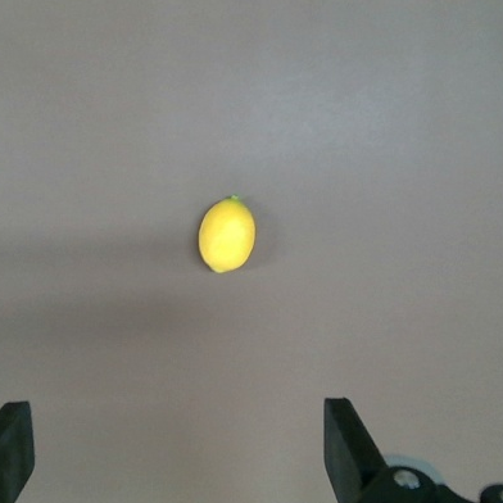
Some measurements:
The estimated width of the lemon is 0.064 meters.
